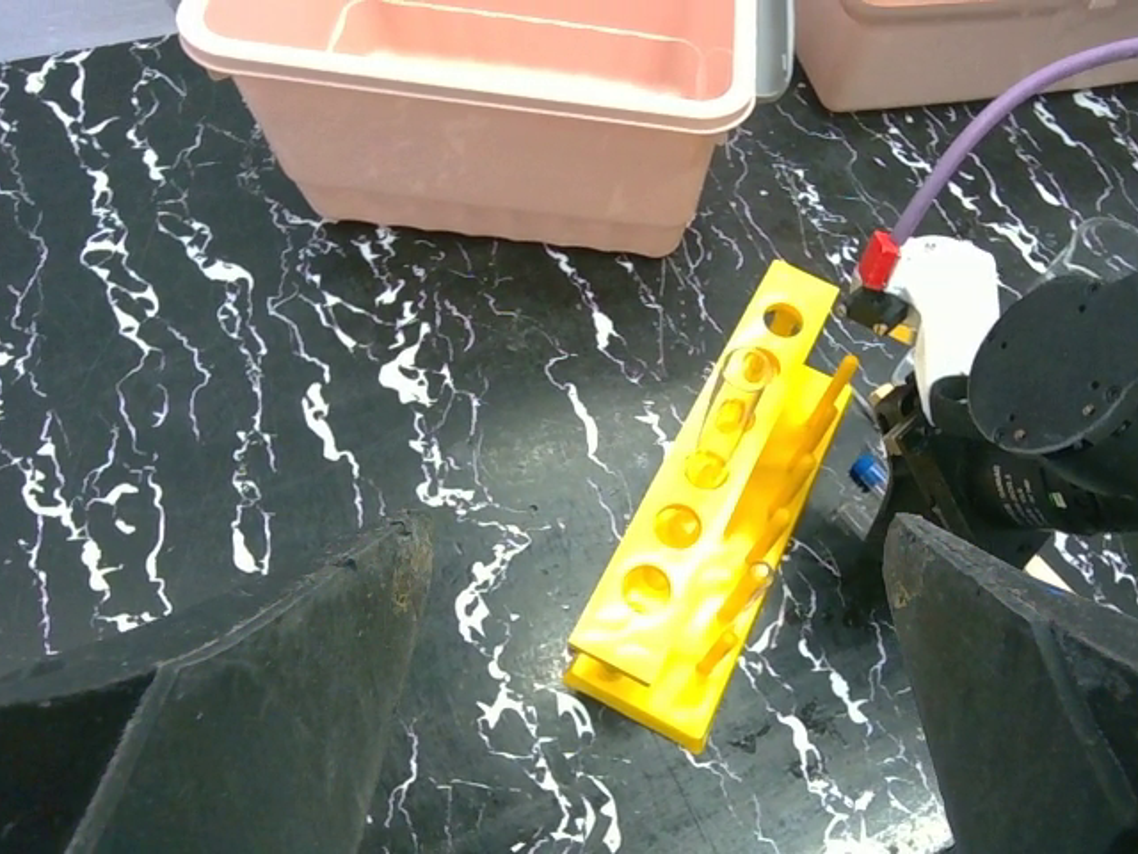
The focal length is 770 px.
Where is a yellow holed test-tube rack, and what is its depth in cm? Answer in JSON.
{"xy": [678, 596], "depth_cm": 32.8}
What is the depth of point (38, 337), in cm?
44.5
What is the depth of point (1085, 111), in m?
0.642
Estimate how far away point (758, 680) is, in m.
0.406
